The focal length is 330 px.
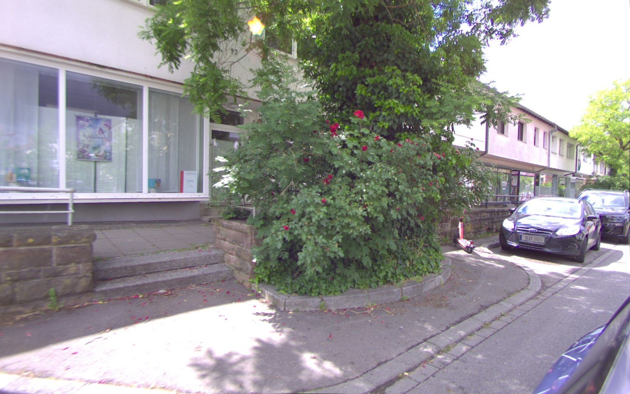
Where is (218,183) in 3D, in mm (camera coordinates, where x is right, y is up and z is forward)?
(-1140, 120, 4031)

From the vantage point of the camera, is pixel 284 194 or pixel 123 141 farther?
pixel 123 141

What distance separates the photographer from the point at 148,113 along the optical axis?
23.8 feet

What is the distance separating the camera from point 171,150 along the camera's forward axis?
757 cm

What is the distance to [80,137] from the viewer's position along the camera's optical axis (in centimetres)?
647

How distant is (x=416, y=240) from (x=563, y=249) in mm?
4461

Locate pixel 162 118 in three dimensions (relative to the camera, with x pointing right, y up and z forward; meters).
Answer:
(-3.37, 1.64, 7.41)

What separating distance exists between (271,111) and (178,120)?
4.97 metres

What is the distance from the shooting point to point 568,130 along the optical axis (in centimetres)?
2783

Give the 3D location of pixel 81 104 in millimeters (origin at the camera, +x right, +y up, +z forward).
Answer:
(-7336, 2716, 10409)

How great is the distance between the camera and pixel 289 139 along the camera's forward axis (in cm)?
437

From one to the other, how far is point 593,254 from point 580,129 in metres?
24.0

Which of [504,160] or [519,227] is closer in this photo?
[519,227]

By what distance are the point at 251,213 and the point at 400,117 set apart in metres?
2.47

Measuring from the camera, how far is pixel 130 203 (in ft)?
23.1

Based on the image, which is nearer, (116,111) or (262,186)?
(262,186)

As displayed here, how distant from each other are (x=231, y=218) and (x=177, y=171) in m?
3.45

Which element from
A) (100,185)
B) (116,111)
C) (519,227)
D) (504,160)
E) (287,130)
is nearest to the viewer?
(287,130)

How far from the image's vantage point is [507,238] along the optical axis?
847 cm

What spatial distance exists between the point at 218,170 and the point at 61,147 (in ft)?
12.7

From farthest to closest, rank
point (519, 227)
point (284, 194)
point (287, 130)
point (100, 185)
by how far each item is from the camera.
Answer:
point (519, 227), point (100, 185), point (284, 194), point (287, 130)

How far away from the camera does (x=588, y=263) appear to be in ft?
24.2

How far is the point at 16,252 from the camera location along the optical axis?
3171mm
